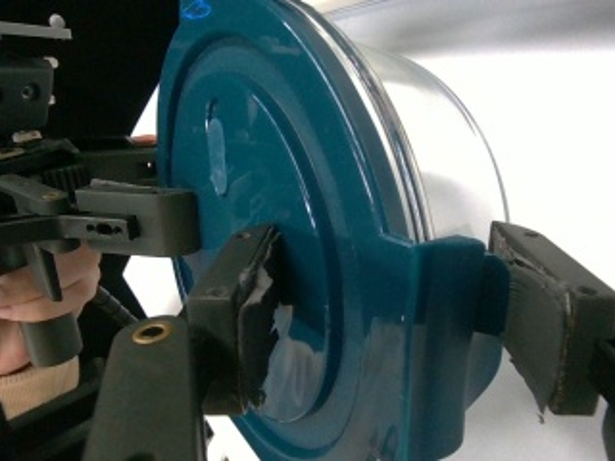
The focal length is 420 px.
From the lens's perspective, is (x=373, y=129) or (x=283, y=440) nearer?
(x=373, y=129)

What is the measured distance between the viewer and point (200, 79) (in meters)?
0.137

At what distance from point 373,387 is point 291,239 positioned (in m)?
0.036

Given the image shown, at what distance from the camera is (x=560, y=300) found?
0.064 metres

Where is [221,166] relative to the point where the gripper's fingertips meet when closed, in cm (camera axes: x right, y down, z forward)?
(-4.5, -2.6, 1.8)

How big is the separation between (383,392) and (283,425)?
0.208 feet

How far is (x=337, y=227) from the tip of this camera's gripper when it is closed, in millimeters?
32

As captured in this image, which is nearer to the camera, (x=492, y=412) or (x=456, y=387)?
(x=456, y=387)

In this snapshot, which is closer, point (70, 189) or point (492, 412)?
point (492, 412)

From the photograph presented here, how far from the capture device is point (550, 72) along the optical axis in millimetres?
163

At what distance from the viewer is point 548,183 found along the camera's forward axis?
0.149 metres

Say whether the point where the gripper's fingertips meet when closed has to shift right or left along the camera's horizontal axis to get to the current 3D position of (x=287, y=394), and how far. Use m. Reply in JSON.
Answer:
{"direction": "left", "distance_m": 0.025}

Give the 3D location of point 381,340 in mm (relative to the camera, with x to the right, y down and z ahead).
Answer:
(14, 21, 77)

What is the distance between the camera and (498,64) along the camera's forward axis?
0.603 feet

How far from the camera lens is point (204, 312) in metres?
0.070

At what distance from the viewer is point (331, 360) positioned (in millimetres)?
91

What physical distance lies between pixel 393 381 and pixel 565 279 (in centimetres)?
3.5

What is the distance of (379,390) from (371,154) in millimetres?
45

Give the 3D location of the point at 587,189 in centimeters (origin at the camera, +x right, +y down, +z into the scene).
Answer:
(9.8, -1.5, 13.8)

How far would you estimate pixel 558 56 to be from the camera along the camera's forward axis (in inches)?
6.37

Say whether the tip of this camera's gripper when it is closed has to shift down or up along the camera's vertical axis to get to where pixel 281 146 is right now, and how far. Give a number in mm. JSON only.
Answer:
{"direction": "up", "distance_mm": 25}

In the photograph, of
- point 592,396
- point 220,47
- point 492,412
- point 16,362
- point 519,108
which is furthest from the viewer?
point 16,362

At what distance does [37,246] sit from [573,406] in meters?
0.178

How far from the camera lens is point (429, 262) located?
67mm

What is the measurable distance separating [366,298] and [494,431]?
9.7cm

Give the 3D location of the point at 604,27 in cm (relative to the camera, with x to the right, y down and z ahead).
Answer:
(11.5, -7.9, 15.0)

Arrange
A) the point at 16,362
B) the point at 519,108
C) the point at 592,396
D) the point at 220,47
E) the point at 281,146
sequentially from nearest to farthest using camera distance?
the point at 592,396, the point at 281,146, the point at 220,47, the point at 519,108, the point at 16,362
